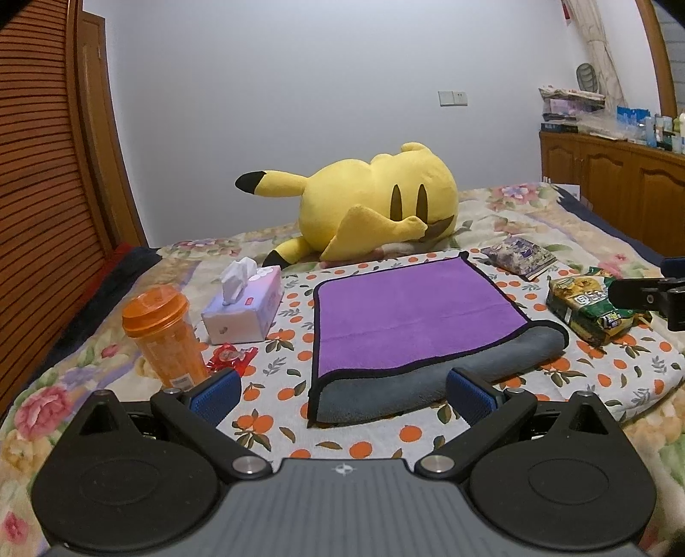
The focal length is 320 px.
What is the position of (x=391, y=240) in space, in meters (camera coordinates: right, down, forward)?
(0.099, -0.123, 0.676)

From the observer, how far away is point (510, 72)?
1.39 metres

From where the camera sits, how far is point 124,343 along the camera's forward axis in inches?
19.56

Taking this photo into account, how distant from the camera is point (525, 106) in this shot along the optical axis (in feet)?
4.88

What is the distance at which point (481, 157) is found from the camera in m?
1.66

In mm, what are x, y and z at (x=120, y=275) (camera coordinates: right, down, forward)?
(-618, -59, 714)

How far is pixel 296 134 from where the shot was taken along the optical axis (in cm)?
156.9

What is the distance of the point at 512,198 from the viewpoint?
96.0 cm

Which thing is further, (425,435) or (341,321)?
(341,321)

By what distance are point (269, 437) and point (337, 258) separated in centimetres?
46.7

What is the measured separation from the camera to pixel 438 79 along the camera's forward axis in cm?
144.3

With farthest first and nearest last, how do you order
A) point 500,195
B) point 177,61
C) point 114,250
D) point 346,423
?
point 177,61, point 500,195, point 114,250, point 346,423

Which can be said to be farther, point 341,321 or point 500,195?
point 500,195

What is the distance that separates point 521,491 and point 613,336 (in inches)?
16.93

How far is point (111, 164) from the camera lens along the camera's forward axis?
4.493ft

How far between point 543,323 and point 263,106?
1.71m

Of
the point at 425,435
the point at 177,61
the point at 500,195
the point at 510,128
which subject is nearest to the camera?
the point at 425,435

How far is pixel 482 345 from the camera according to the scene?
364 mm

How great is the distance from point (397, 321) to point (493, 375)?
0.17 meters

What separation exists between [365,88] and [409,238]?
127.0 cm

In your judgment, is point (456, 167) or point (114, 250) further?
point (456, 167)

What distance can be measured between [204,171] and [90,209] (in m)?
1.04

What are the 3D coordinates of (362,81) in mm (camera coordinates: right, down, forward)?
(92, -1175, 1446)
